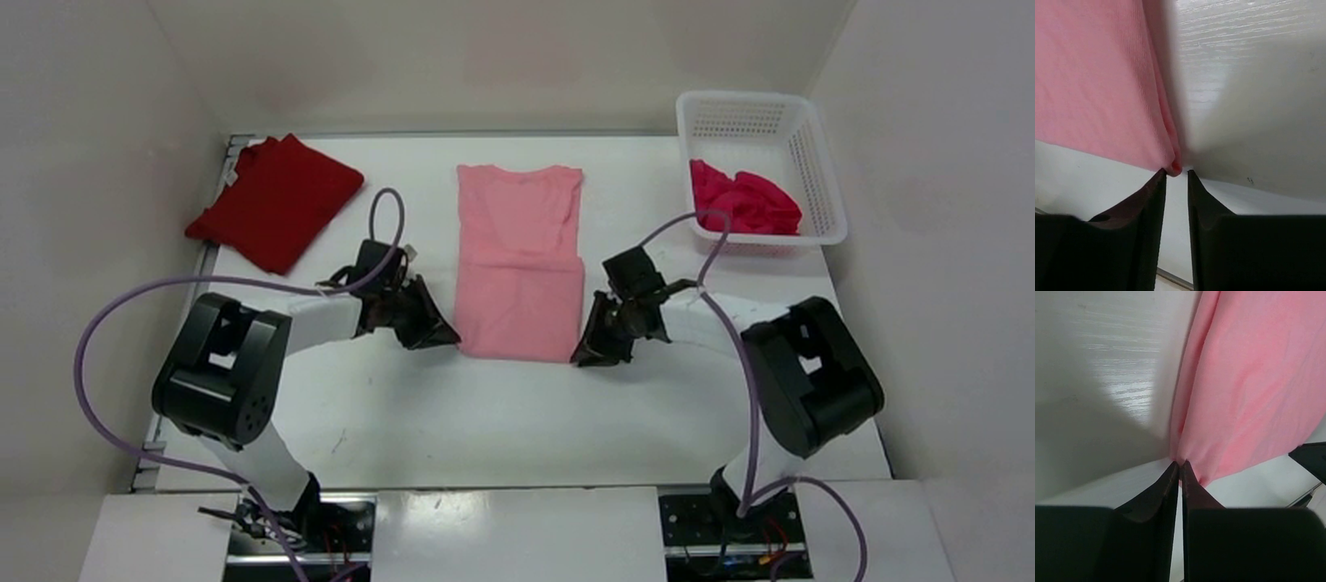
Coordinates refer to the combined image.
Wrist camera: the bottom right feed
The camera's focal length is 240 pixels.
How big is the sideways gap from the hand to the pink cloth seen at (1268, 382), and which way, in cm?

That's 6.2 cm right.

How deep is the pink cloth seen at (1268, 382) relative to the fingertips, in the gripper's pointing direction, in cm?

I'd say 5.7 cm.

